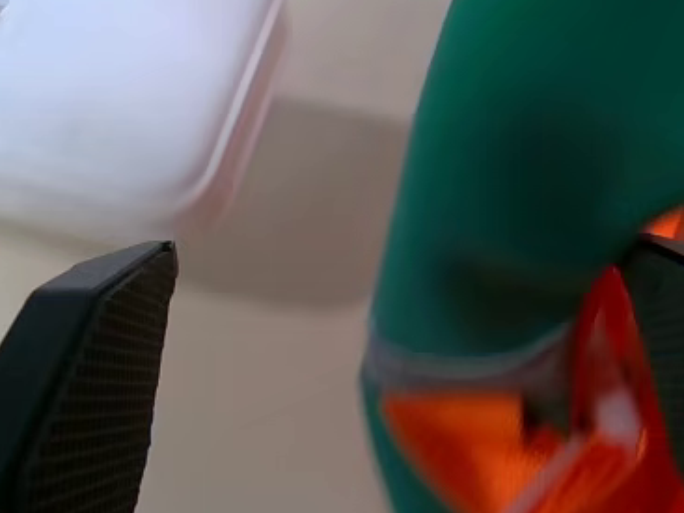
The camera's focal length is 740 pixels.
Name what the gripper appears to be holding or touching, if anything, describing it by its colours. A green item with orange and red parts
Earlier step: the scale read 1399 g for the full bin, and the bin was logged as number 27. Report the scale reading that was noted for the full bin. 1399 g
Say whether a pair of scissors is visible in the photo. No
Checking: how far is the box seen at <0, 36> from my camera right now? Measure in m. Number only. 0.186
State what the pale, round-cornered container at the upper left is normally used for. Holding or storing things
